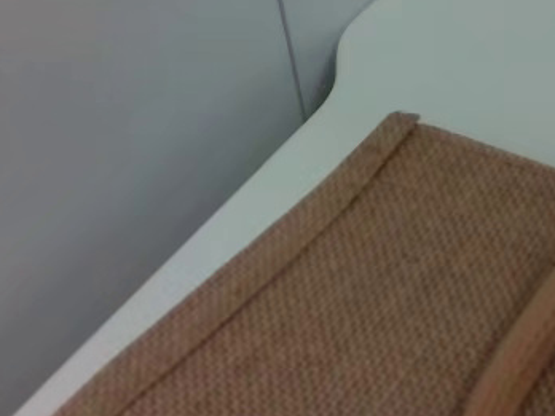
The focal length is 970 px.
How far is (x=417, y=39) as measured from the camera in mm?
426

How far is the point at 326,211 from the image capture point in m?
0.32

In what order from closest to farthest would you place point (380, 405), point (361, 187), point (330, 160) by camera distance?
point (380, 405) → point (361, 187) → point (330, 160)

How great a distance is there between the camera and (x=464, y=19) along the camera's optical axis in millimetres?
431

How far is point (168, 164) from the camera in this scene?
380 millimetres

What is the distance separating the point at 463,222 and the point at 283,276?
2.31 inches

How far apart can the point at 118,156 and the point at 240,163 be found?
0.07 meters

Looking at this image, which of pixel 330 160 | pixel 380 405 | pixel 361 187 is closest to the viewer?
pixel 380 405

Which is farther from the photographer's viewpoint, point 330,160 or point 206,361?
point 330,160

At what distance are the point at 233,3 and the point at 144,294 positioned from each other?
119mm

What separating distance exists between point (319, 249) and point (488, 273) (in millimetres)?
53

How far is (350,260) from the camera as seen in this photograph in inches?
11.84

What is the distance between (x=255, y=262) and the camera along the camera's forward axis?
30.2cm

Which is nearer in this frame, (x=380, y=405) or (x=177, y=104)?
(x=380, y=405)

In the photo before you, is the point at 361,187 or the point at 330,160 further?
the point at 330,160

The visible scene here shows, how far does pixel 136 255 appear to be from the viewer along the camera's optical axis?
1.254ft

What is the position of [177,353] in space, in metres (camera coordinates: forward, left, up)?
(0.280, 0.028, -0.041)

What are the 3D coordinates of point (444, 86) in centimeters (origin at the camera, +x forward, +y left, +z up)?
(39.7, -6.9, 5.0)

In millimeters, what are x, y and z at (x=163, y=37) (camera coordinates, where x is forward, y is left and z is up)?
(353, 42, 63)

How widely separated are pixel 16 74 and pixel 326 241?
0.11 meters

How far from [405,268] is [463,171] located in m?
0.04

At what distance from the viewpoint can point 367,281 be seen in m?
0.29

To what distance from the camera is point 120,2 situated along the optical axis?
0.33m
